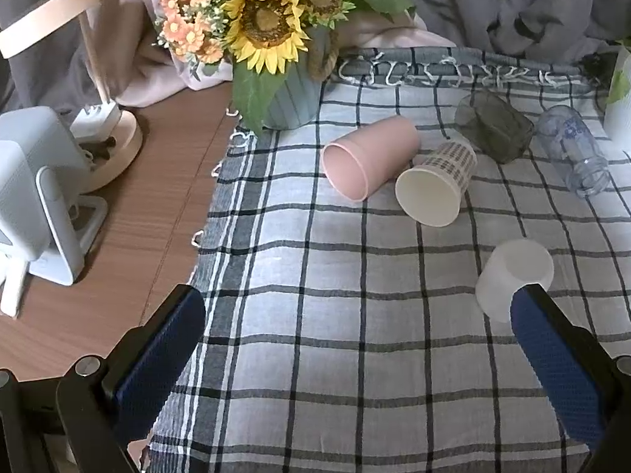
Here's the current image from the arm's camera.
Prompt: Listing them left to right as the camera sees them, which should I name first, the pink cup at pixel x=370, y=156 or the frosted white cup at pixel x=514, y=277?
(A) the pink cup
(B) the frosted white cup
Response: (A)

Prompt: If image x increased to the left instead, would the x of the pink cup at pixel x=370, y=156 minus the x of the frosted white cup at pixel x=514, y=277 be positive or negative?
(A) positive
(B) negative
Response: (A)

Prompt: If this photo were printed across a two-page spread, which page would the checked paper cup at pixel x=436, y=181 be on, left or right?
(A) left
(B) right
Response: (B)

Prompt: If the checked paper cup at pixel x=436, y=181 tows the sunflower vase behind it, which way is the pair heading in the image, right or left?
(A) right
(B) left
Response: (A)

